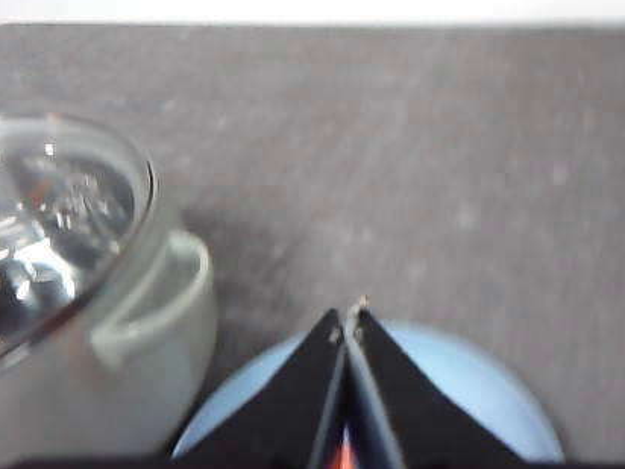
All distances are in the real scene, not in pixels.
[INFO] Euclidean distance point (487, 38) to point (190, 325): 49.0 centimetres
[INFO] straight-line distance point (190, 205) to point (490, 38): 36.8 centimetres
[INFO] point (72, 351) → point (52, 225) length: 17.7 centimetres
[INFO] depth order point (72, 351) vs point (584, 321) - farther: Point (584, 321)
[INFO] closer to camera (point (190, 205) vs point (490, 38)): Point (190, 205)
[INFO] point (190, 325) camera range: 37.7 centimetres
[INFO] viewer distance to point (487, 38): 71.0 centimetres
